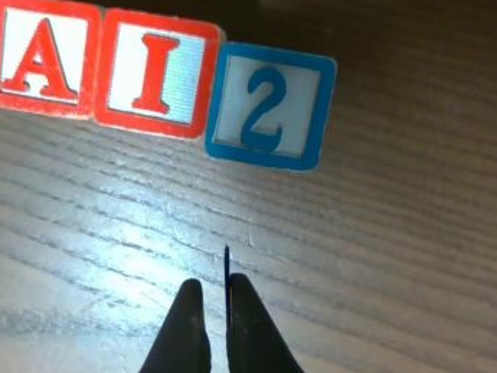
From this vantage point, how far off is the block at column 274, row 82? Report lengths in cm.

11.8 centimeters

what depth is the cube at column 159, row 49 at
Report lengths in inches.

4.7 inches

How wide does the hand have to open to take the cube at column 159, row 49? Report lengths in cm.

2.9 centimeters

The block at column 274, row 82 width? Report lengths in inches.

1.2 inches

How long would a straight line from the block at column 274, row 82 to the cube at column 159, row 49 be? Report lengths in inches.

1.2 inches

